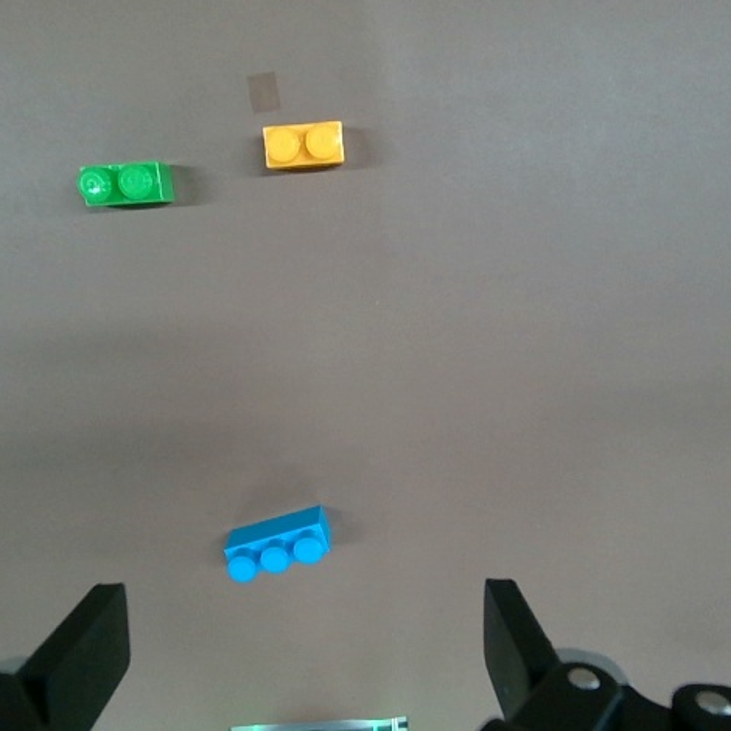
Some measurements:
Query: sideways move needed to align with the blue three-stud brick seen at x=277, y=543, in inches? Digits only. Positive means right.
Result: -2.1
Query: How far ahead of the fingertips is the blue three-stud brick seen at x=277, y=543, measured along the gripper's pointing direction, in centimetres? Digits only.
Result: 38.2
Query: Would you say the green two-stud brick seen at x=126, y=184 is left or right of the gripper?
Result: left
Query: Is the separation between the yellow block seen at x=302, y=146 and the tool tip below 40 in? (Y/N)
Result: Y
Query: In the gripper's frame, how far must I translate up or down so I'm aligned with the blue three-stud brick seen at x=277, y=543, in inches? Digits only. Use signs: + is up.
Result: -5.4
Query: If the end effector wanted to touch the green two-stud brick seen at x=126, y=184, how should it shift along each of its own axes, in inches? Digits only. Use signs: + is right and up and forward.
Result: (-6.4, 6.9, 12.8)
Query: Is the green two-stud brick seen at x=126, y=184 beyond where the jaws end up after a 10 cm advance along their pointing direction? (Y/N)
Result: Y
